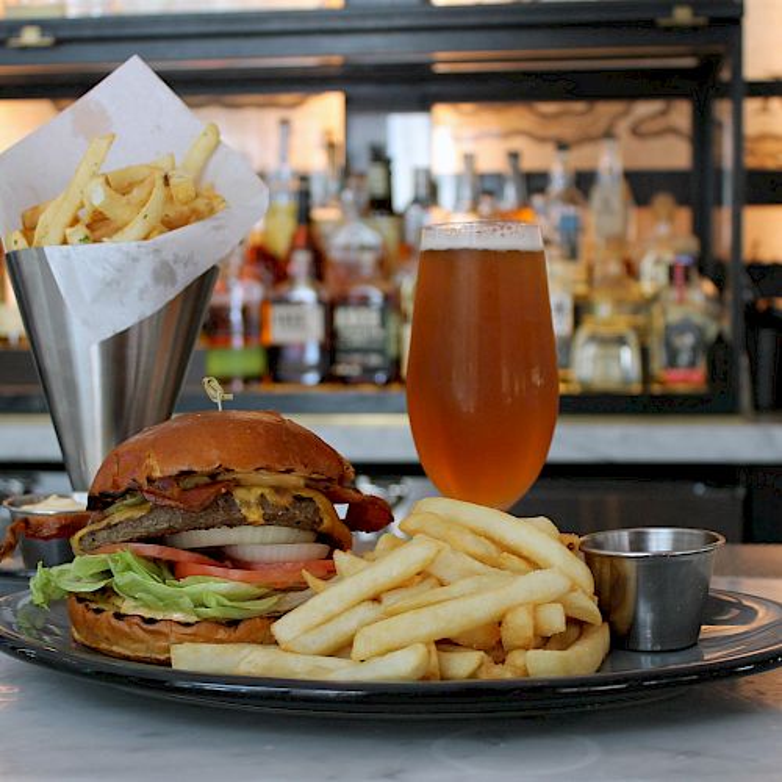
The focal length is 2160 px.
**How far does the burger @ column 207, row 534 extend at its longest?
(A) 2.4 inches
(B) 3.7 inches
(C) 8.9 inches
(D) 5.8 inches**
(D) 5.8 inches

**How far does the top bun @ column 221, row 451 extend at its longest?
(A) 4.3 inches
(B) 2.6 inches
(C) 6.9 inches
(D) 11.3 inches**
(A) 4.3 inches

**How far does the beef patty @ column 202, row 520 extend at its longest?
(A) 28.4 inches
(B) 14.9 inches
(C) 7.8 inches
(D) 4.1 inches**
(D) 4.1 inches

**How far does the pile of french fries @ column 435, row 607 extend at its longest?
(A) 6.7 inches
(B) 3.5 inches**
(A) 6.7 inches

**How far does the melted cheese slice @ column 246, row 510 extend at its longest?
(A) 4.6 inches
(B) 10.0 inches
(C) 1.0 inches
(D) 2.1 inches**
(A) 4.6 inches

